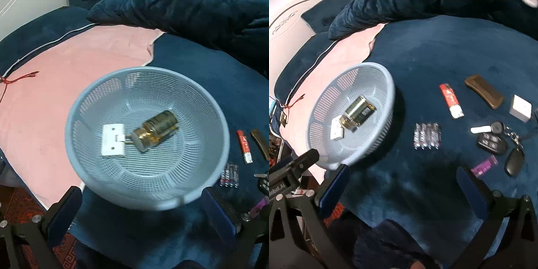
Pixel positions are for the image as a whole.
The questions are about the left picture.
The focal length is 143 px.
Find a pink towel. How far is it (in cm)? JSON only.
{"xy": [50, 85], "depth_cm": 31.3}
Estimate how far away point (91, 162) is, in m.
0.210
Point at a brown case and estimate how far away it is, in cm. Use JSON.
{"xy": [261, 144], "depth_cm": 27.8}
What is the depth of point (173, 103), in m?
0.293
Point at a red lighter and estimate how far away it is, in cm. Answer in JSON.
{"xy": [245, 146], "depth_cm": 26.4}
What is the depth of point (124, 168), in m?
0.246
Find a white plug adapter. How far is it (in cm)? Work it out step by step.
Pixel: (113, 141)
Endpoints: (101, 139), (125, 139)
Span in pixels = 125 - 101 = 24 px
Real span ~ 4.2 cm
Depth = focal length * real span / span in pixels = 143 * 4.2 / 24 = 25.0 cm
